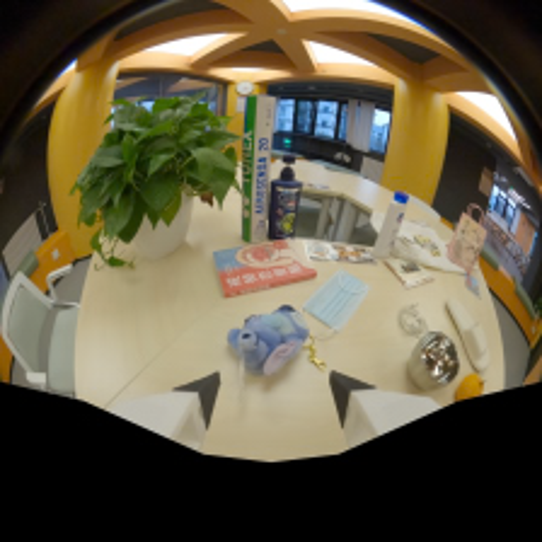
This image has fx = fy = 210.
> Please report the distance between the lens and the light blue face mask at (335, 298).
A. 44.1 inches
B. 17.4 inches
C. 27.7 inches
B
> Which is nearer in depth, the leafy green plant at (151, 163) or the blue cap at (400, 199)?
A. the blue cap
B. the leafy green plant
B
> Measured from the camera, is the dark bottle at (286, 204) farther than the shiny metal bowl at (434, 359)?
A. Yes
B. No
A
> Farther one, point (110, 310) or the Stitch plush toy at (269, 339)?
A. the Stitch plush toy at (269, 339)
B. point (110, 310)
B
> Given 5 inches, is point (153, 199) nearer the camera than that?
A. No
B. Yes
A
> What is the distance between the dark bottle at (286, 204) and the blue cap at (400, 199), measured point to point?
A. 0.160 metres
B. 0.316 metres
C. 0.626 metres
B
